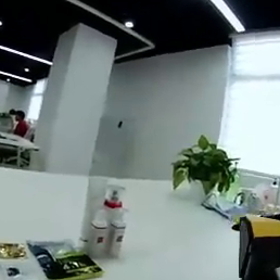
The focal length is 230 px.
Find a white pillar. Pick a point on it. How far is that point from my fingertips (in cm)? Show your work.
Where the fingertips would meet: at (104, 207), depth ≈ 12.4 cm
White pillar: at (74, 99), depth ≈ 307.9 cm
Ahead = object depth − fingertip depth = 307.9 − 12.4 = 295.5 cm
Right of the fingertips ≈ -46.9 cm
Down from the fingertips ≈ -31.2 cm
Total distance = √(ahead² + right² + down²) = √(295.5² + (-46.9)² + (-31.2)²) = 300.8 cm
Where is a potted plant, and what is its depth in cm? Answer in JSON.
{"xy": [204, 164], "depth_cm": 112.0}
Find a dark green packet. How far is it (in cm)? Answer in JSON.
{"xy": [66, 264], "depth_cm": 38.9}
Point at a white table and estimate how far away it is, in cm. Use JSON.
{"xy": [1, 191], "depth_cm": 74.0}
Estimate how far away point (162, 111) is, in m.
3.301
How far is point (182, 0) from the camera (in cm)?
257.5
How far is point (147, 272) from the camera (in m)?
0.406
